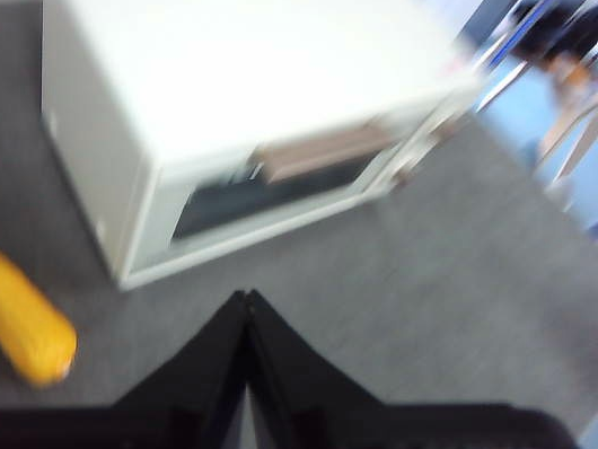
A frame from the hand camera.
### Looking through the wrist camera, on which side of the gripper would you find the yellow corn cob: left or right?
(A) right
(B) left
B

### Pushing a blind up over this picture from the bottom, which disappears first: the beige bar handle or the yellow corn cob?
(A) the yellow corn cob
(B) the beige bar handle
A

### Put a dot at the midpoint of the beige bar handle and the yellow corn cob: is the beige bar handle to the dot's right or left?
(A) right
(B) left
A

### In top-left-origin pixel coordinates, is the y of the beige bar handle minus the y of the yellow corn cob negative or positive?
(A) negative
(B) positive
A

